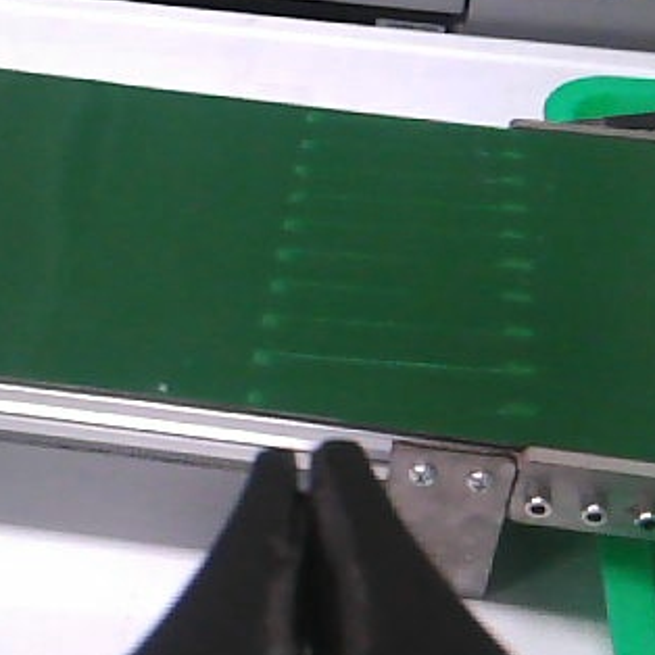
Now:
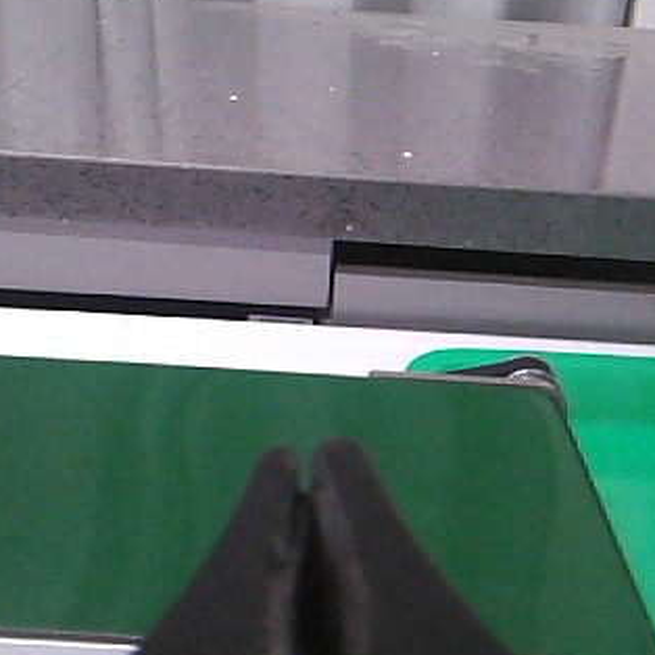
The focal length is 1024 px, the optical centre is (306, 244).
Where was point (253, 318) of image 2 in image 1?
[381, 22]
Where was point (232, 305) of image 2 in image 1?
[358, 7]
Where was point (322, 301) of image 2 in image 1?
[457, 6]
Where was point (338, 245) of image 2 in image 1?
out of view
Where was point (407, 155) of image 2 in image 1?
out of view
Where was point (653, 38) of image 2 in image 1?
out of view
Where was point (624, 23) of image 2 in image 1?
out of view
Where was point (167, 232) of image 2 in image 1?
out of view
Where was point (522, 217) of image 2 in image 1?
out of view
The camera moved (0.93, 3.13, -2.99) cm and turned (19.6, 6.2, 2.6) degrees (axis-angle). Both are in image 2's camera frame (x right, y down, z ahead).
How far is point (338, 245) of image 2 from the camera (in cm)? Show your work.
In image 1: out of view, so can't triangulate
Estimated depth ≈ 59.3 cm
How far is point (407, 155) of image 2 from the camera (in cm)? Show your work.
In image 1: out of view, so can't triangulate
Estimated depth ≈ 61.1 cm
